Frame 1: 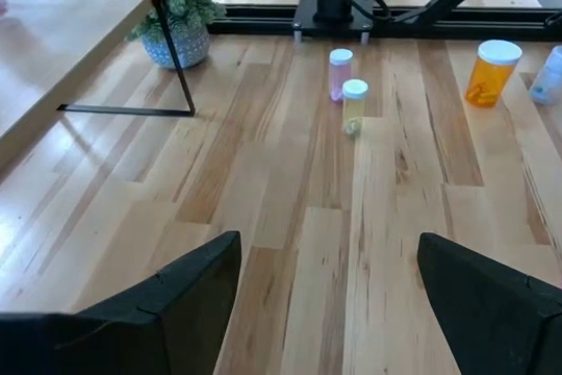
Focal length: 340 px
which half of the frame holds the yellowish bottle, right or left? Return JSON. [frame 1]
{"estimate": "right"}
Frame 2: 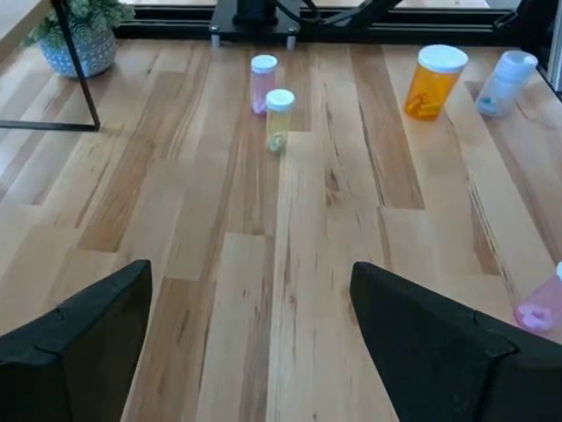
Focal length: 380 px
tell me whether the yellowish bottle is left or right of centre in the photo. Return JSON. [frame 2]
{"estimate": "right"}
